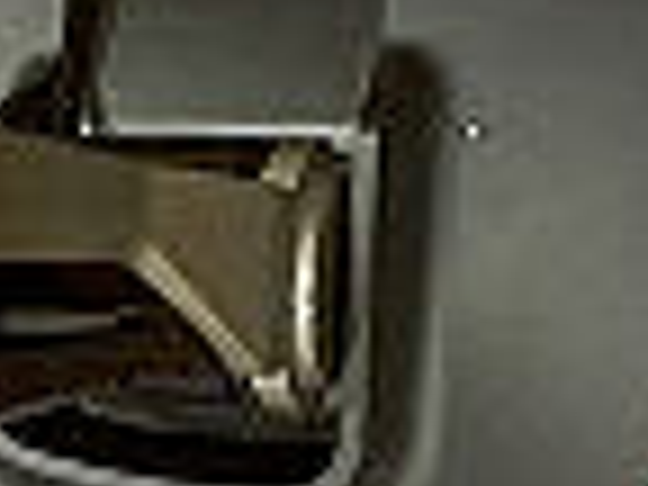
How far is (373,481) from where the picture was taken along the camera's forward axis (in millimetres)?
392

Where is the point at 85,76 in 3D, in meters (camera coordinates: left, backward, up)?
(0.138, -0.464, 0.097)

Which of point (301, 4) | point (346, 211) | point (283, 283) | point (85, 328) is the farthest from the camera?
point (301, 4)

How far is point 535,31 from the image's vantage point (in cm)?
38.7

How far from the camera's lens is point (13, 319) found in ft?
0.91

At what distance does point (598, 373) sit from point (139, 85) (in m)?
0.29

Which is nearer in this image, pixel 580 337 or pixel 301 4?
pixel 580 337

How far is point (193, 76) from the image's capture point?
456 millimetres

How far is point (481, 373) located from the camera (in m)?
0.39

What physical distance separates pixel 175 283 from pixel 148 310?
2.9 centimetres

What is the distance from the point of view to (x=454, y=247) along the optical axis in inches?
15.33

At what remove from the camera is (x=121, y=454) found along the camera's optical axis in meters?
0.41

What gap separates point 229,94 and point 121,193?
204mm

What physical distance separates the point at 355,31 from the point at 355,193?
0.10 m

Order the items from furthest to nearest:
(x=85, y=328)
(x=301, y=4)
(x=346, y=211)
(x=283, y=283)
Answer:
1. (x=301, y=4)
2. (x=346, y=211)
3. (x=283, y=283)
4. (x=85, y=328)

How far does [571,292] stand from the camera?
37.9 centimetres

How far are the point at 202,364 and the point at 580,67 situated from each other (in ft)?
0.73

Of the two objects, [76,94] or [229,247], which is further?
[76,94]

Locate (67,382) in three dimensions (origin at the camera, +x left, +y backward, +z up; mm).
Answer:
(83, -260, -45)

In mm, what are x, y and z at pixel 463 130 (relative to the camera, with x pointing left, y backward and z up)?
(-67, -392, 54)

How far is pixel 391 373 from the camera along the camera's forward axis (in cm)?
39.1

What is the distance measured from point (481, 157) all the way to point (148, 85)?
19.7 centimetres

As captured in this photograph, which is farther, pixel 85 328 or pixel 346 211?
pixel 346 211
